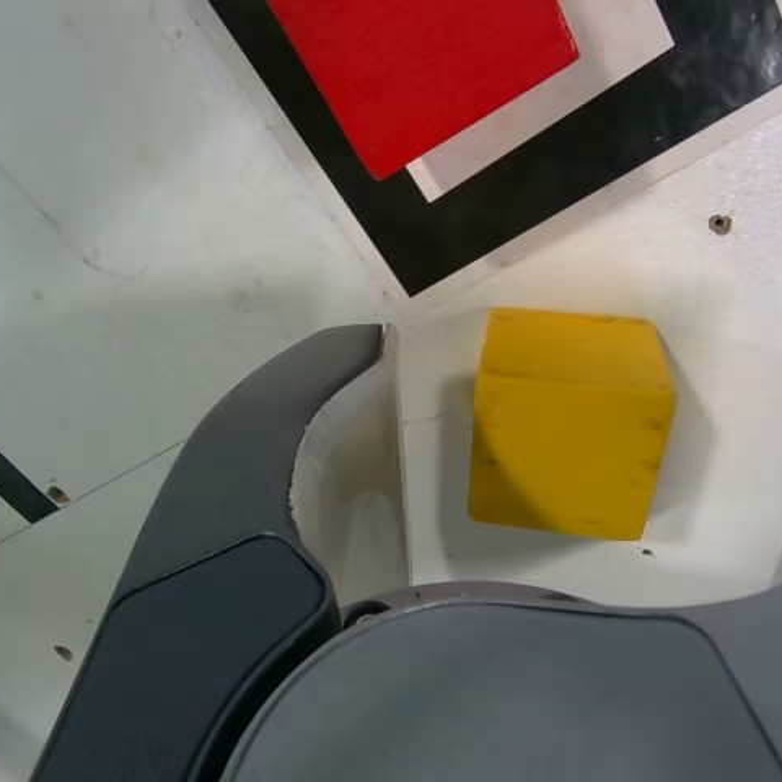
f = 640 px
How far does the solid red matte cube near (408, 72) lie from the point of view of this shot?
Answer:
10.5 cm.
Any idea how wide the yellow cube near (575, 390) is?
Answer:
4.0 cm.
